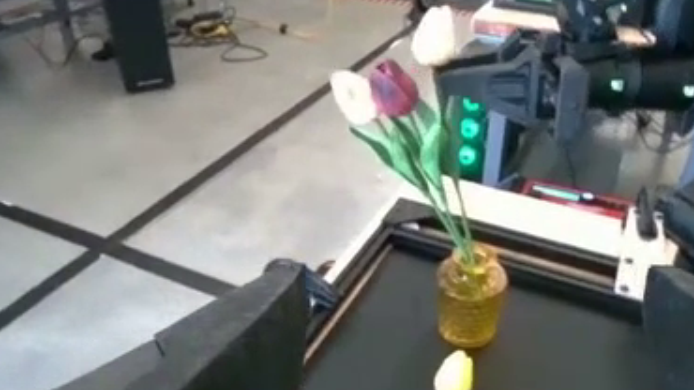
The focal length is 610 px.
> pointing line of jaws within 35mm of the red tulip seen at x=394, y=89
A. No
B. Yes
A. No
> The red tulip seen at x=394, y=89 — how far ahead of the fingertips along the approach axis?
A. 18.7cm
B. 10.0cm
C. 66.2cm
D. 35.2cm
D. 35.2cm
